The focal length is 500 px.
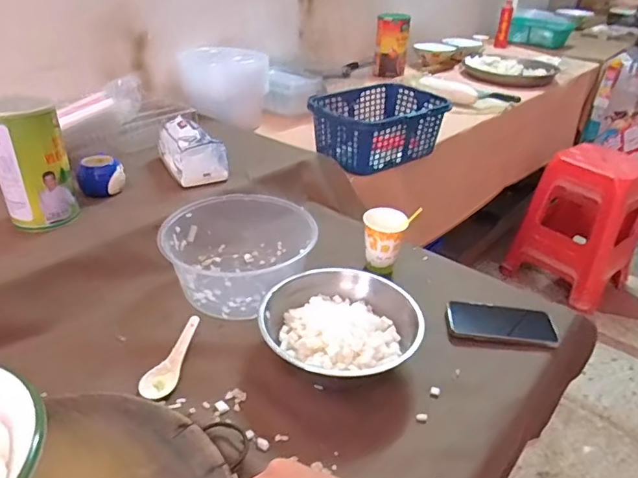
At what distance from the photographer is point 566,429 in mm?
1435

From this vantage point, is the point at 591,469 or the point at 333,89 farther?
the point at 333,89

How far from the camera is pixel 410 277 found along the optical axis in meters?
0.872

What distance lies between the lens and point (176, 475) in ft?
1.589

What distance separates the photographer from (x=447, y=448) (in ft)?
1.844

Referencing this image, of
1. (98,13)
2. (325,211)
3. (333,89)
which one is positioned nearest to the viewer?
(325,211)

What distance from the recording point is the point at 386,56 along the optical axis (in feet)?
6.325

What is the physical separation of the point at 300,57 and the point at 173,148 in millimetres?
922

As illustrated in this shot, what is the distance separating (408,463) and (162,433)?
0.870ft

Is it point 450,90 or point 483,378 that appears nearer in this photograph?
point 483,378

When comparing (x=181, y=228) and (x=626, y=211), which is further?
(x=626, y=211)

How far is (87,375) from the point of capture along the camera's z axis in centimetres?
63.1

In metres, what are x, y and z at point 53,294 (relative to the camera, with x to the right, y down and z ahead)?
(-0.361, 0.075, 0.684)

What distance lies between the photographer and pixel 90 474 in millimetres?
480

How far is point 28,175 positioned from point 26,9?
499 mm

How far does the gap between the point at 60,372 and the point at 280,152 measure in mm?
629

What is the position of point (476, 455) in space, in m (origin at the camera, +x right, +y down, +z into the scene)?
(0.173, 0.238, 0.552)

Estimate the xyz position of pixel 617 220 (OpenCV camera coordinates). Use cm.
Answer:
(107.4, -6.6, 180.8)

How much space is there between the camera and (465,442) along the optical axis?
56.8 cm

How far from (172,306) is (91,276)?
122 mm

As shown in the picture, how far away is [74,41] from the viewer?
111.0 centimetres

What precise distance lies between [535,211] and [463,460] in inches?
61.24

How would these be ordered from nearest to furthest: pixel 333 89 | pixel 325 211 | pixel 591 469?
pixel 325 211 < pixel 591 469 < pixel 333 89
